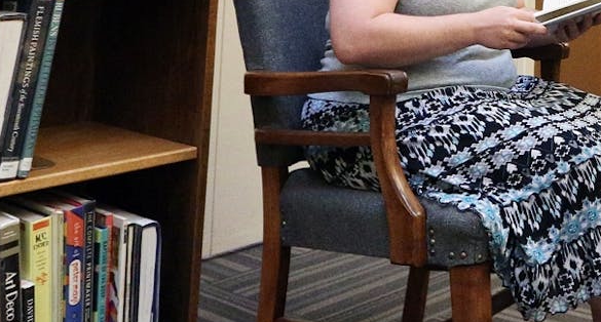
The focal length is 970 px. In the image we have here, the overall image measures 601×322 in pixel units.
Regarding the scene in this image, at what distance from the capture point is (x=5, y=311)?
1.51m

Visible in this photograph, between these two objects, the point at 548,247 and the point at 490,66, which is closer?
the point at 548,247

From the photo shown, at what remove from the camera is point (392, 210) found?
1477mm

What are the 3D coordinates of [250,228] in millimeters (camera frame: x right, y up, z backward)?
(-139, -192, -2886)

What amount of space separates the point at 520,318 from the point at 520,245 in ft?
2.88

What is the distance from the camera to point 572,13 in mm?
1451

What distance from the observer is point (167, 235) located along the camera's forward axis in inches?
70.8

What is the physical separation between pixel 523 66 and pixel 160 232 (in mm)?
2274

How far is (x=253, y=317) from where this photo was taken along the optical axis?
2.31 m

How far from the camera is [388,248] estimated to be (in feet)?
4.93

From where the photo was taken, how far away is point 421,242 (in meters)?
1.46

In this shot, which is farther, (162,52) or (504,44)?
(162,52)

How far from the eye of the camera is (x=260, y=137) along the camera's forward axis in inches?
66.1

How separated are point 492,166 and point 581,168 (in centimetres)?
15

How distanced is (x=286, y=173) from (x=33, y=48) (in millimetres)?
467

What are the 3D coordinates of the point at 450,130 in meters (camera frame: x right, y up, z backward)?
(0.24, 0.05, -1.52)

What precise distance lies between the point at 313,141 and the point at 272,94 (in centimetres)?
10

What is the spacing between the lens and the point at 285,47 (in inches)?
66.5

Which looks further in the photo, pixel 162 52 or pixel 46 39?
pixel 162 52

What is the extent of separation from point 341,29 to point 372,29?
6cm

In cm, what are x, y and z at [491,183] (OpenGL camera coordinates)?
(29, -4, -147)
